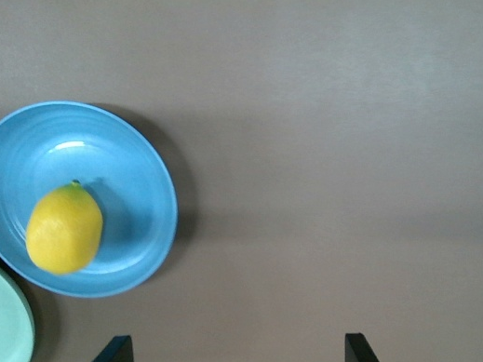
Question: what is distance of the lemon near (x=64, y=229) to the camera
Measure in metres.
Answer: 0.326 metres from the camera.

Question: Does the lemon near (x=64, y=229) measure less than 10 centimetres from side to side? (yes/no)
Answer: Yes

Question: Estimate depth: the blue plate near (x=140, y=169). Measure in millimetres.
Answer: The camera is 358 millimetres from the blue plate near (x=140, y=169).

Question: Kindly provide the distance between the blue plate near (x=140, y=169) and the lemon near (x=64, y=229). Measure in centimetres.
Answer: About 8.8 centimetres.

